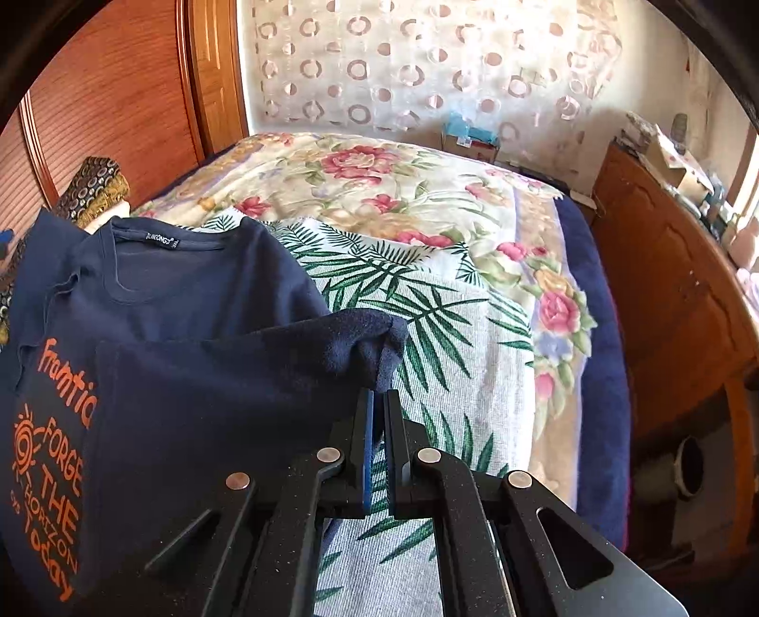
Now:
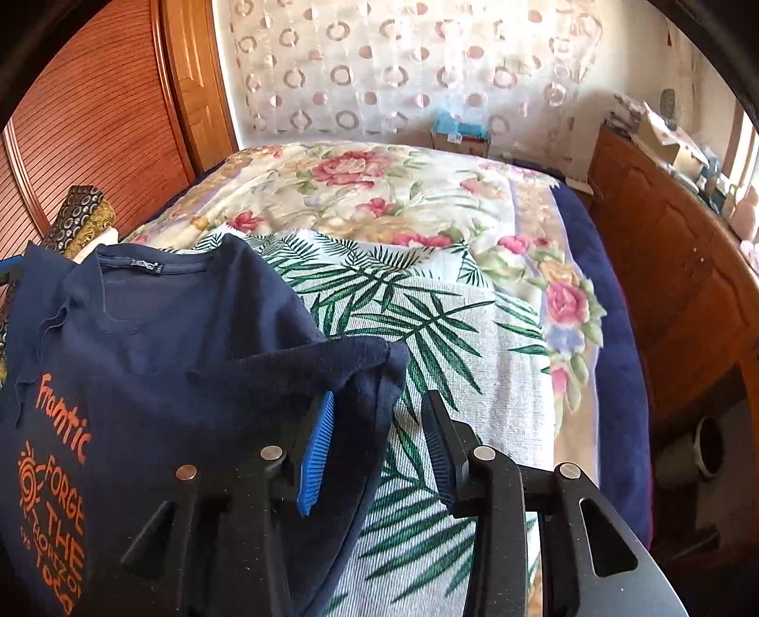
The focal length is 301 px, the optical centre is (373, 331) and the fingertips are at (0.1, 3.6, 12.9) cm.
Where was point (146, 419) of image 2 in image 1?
[157, 384]
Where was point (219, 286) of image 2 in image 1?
[236, 265]
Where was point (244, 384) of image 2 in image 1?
[257, 354]
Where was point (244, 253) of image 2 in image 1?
[262, 235]
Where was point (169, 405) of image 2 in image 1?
[181, 373]
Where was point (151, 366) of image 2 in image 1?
[165, 335]
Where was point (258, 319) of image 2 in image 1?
[274, 297]
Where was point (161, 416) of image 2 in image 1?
[173, 383]
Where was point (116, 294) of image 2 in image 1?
[128, 266]
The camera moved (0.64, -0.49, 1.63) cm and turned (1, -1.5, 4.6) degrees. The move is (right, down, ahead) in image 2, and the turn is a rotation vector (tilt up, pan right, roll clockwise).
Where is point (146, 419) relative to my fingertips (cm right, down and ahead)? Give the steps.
In image 1: (157, 384)
Lens distortion: too large to triangulate
Depth by eye ≈ 14.2 cm
Right of the camera ≈ -14.2 cm
Down from the camera ≈ 5.5 cm
From the fingertips = (right, down, depth) − fingertips = (-14.2, 5.5, 14.2) − (0.1, 3.6, 12.9) = (-14.3, 1.9, 1.3) cm
Would closing now pinch that exact spot? no
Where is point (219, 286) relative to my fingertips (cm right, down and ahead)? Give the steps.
In image 1: (236, 265)
Lens distortion: too large to triangulate
Depth by eye ≈ 18.6 cm
Right of the camera ≈ -10.6 cm
Down from the camera ≈ -3.1 cm
From the fingertips = (right, down, depth) − fingertips = (-10.6, -3.1, 18.6) − (0.1, 3.6, 12.9) = (-10.7, -6.7, 5.7) cm
Would closing now pinch that exact spot? no
